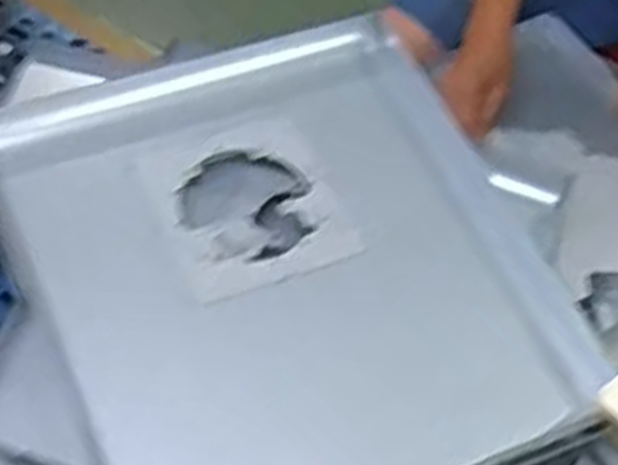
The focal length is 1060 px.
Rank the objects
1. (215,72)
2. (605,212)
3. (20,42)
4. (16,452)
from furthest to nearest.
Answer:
(20,42), (605,212), (215,72), (16,452)

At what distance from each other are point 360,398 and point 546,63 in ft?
2.145

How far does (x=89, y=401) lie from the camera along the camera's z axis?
653 millimetres

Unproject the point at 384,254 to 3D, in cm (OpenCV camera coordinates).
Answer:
(5.1, 1.5, 72.7)

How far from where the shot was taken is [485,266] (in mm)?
725

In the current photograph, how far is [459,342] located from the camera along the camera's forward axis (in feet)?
2.262

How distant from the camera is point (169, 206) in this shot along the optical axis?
0.722 metres

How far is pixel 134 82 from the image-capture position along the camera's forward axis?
770 mm

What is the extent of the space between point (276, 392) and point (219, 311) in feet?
0.219

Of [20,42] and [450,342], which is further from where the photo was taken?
[20,42]

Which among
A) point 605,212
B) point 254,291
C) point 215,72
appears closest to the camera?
point 254,291

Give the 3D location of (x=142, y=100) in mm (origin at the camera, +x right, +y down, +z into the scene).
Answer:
(-120, -96, 757)

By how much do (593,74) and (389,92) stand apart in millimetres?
466

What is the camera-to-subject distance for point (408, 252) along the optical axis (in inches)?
28.61

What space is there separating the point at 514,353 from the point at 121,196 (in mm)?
279

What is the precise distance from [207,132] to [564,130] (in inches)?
21.82

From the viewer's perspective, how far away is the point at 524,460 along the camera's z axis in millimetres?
683

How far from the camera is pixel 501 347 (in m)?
0.688

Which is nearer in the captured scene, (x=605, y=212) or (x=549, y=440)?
(x=549, y=440)

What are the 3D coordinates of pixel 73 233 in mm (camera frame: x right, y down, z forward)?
(-158, 1, 701)

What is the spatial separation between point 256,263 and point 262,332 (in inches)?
2.03

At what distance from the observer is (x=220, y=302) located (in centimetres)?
69.7

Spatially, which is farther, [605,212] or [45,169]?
[605,212]
